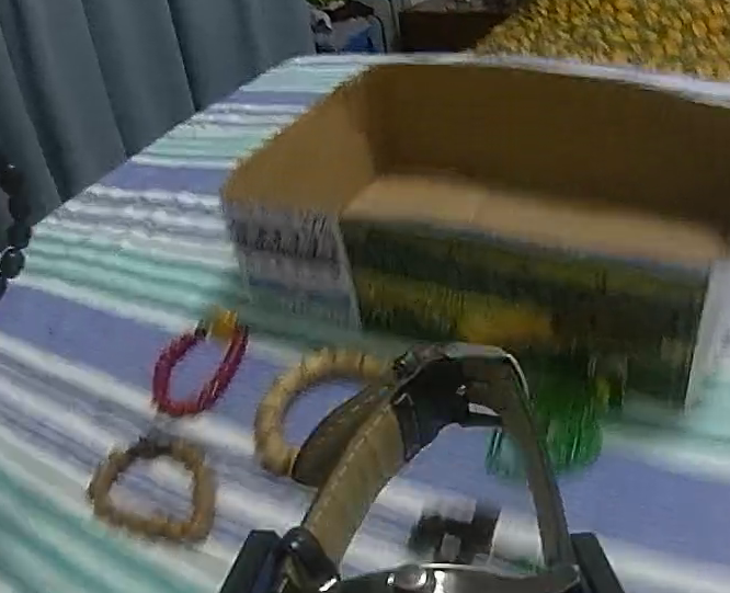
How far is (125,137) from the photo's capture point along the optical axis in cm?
172.8

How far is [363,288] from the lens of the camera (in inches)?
14.59

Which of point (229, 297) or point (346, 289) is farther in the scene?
point (229, 297)

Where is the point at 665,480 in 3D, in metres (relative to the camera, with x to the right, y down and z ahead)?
(0.135, 0.081, 0.274)

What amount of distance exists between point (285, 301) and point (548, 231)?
0.181m

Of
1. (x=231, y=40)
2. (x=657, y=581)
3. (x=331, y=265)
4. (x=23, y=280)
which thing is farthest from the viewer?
(x=231, y=40)

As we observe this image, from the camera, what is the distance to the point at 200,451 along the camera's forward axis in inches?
13.22

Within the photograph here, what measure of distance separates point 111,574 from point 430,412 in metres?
0.206

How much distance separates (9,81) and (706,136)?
1.449 metres

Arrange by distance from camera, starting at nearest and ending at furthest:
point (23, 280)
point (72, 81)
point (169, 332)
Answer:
point (169, 332), point (23, 280), point (72, 81)

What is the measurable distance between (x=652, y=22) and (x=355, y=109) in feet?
5.457

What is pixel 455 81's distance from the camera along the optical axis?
1.574ft

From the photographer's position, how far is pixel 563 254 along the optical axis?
28.9 cm

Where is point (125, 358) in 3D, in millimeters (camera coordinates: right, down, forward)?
(-153, 37, 409)

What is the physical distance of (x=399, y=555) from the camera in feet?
0.883

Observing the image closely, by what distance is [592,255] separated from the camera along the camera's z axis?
0.924 ft

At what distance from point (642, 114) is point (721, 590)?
315mm

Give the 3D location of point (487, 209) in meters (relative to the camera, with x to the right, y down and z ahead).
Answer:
(0.087, -0.063, 0.477)

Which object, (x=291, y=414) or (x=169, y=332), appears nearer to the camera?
(x=291, y=414)

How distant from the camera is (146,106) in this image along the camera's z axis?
1.763 meters

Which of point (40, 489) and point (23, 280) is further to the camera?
point (23, 280)

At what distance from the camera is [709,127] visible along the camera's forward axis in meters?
0.396

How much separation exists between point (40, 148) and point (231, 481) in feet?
4.666
